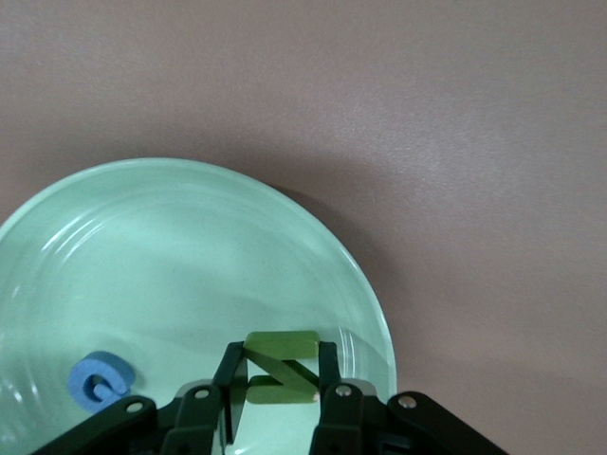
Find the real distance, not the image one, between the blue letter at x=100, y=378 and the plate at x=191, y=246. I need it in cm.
8.7 cm
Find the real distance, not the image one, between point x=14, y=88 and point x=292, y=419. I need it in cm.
20.9 cm
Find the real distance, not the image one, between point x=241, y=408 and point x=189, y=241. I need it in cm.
7.8 cm
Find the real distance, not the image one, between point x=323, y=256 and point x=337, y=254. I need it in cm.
1.1 cm
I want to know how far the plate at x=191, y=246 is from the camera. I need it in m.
0.175 m
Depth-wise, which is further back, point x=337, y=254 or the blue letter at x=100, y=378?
the blue letter at x=100, y=378
